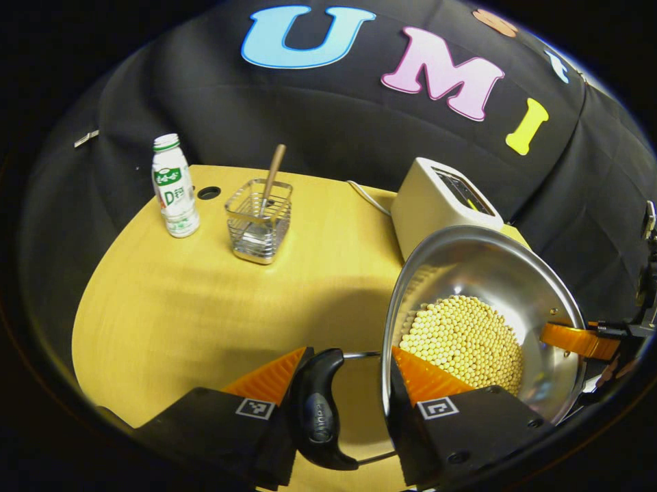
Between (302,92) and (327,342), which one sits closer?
(327,342)

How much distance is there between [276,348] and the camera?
24.0 centimetres

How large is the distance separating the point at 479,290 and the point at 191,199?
43.9cm

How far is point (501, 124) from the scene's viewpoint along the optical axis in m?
0.447

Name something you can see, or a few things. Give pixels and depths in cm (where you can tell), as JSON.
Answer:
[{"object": "steel pot", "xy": [491, 273], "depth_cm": 19.7}, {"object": "wire basket", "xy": [259, 220]}, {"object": "yellow wooden table", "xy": [182, 307], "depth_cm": 24.5}, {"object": "white toaster", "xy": [440, 201], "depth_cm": 29.1}, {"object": "small white bottle", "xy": [174, 186], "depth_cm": 25.8}]

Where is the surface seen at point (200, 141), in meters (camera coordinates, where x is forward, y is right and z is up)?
(0.497, -0.386, 0.345)

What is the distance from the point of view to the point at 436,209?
0.302 m

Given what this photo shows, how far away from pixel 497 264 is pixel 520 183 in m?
0.827

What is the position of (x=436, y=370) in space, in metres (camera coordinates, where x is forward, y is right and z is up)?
(0.086, 0.053, -0.073)

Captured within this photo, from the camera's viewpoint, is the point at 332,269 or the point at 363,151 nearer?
the point at 332,269

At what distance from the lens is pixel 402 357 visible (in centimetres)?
10.5

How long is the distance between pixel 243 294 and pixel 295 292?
75 millimetres

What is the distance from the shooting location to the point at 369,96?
460mm

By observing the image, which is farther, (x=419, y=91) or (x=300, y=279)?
(x=419, y=91)

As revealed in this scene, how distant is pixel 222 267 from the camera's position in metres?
0.311

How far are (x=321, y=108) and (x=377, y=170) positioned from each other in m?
0.282

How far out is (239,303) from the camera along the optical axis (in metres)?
0.275

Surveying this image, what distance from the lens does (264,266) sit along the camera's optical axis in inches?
13.04
